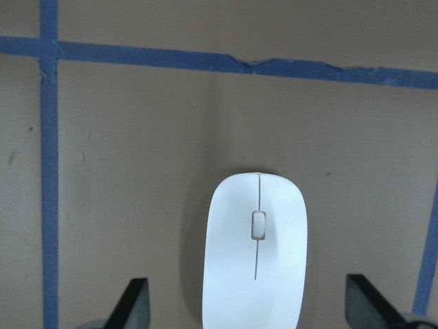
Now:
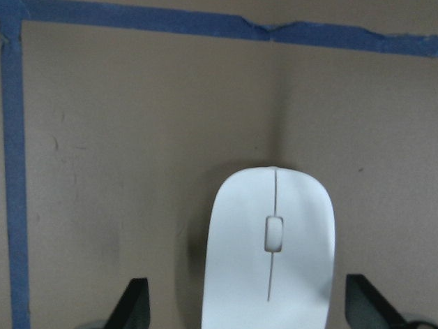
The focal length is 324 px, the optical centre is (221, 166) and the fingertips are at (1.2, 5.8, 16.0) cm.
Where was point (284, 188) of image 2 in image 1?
[266, 189]
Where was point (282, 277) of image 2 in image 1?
[266, 260]
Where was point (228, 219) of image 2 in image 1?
[222, 215]
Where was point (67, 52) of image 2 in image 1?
[93, 84]
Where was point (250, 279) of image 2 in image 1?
[240, 262]
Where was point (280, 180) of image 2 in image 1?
[263, 182]
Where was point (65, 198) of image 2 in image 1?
[90, 200]
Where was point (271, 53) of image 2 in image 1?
[254, 83]
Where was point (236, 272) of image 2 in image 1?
[229, 256]
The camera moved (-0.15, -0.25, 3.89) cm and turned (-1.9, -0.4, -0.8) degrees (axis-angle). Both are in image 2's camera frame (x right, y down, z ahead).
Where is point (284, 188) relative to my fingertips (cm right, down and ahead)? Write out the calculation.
Same point in image 1: (266, 189)
Lens distortion: small
With the camera's turn undone = (266, 189) rotated by (1.9, 0.4, 0.8) degrees = (268, 179)
Disparity in x = 268 − 284 = -16 px
Pixels from centre = 268 − 221 = 47 px
Depth = (focal length × move right − pixels from centre × move ahead) / disparity = (324 × (-0.15) − 47 × 3.89) / (-16) = (-48.6 − 182.83) / (-16) = -231.43 / (-16) = 14.5 cm
Right of the camera = (x − centre x) × depth / focal length = (284 − 221) × 14.5 / 324 = 2.8 cm
Down from the camera = (y − centre y) × depth / focal length = (188 − 166) × 14.5 / 324 = 1.0 cm
Offset = (right, down, depth) − fingertips = (2.8, 1.0, 14.5) − (1.2, 5.8, 16.0) = (1.6, -4.8, -1.5) cm
Between the fingers? no
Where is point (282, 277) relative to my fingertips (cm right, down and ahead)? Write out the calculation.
Same point in image 1: (266, 260)
Lens distortion: small
With the camera's turn undone = (266, 260) rotated by (1.9, 0.4, 0.8) degrees = (267, 249)
Disparity in y = 249 − 277 = -28 px
Pixels from centre = 249 − 166 = 83 px
Depth = (focal length × move down − pixels from centre × move ahead) / disparity = (324 × (-0.25) − 83 × 3.89) / (-28) = (-81 − 322.87) / (-28) = -403.87 / (-28) = 14.4 cm
Right of the camera = (x − centre x) × depth / focal length = (282 − 221) × 14.4 / 324 = 2.7 cm
Down from the camera = (y − centre y) × depth / focal length = (277 − 166) × 14.4 / 324 = 4.9 cm
Offset = (right, down, depth) − fingertips = (2.7, 4.9, 14.4) − (1.2, 5.8, 16.0) = (1.5, -0.9, -1.6) cm
Between the fingers? yes
